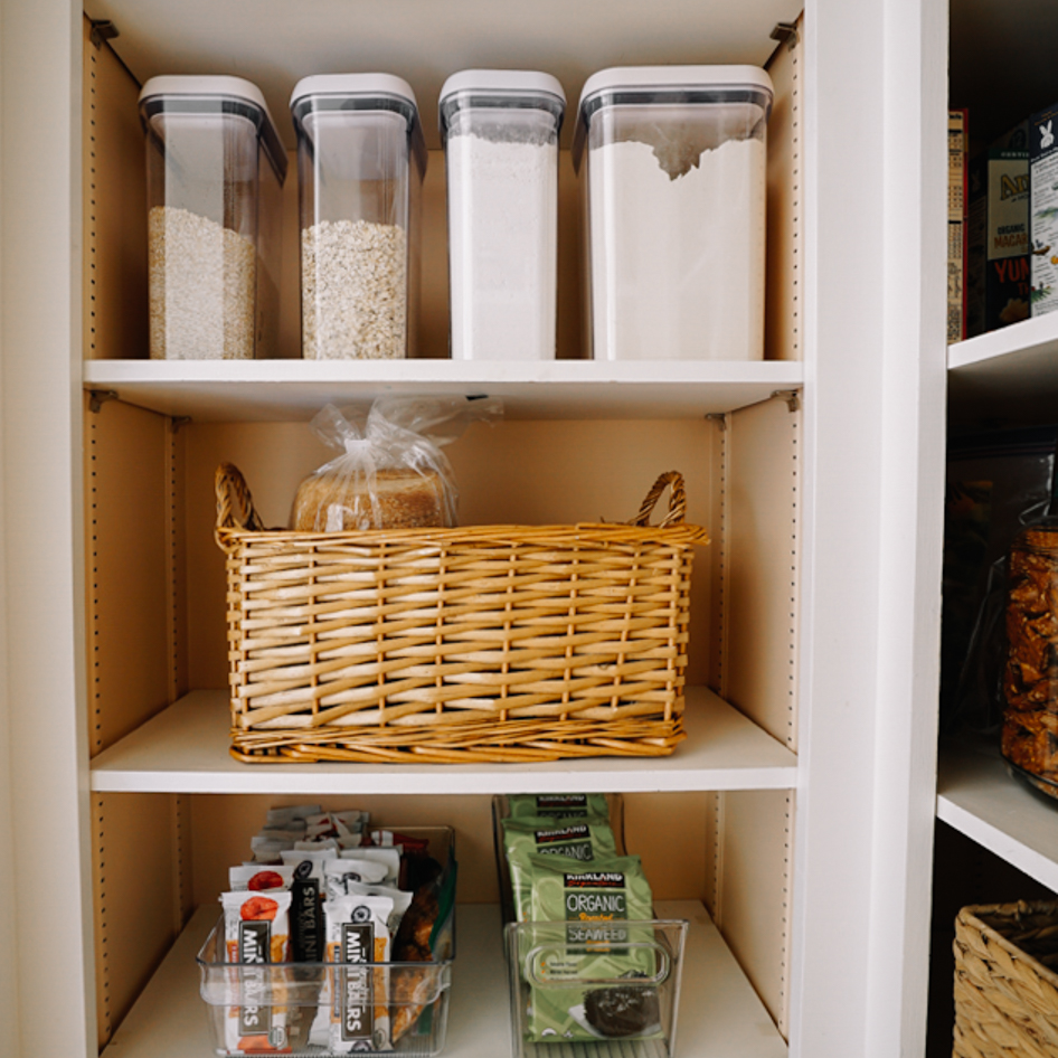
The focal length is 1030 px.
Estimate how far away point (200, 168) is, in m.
0.864
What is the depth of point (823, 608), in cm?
81.2
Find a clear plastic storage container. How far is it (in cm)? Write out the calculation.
Pixel: (676, 210)
Edge pixels: (671, 69), (679, 358)
Span in the image = sqrt((679 - 671)**2 + (358 - 69)**2) = 289 px
Real span ~ 23.8 cm
Distance = focal length * real span / span in the image = 1030 * 23.8 / 289 = 84.8 cm
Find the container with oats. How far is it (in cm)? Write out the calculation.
Pixel: (359, 214)
Edge pixels: (356, 74), (362, 358)
Span in the image = sqrt((362 - 356)**2 + (358 - 74)**2) = 284 px
Real span ~ 23.9 cm
Distance = focal length * real span / span in the image = 1030 * 23.9 / 284 = 86.7 cm
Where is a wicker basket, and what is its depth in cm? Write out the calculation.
Pixel: (455, 636)
Edge pixels: (230, 640), (683, 636)
Span in the image = sqrt((683 - 230)**2 + (640 - 636)**2) = 453 px
Real span ~ 37.7 cm
Distance = focal length * real span / span in the image = 1030 * 37.7 / 453 = 85.7 cm
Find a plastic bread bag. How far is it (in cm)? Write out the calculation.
Pixel: (387, 464)
Edge pixels: (292, 520), (498, 400)
Span in the image = sqrt((498 - 292)**2 + (520 - 400)**2) = 238 px
Real span ~ 20.9 cm
Distance = focal length * real span / span in the image = 1030 * 20.9 / 238 = 90.4 cm
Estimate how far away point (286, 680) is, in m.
0.852
